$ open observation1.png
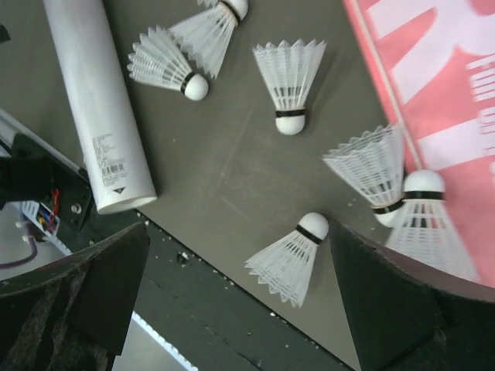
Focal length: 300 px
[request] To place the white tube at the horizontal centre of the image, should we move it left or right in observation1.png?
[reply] right
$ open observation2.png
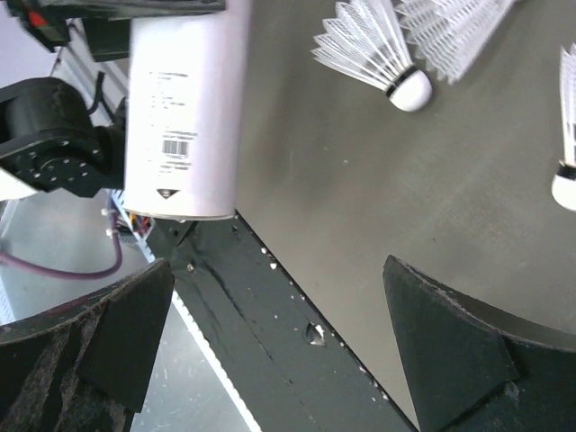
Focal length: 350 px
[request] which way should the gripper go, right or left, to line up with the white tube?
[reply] left
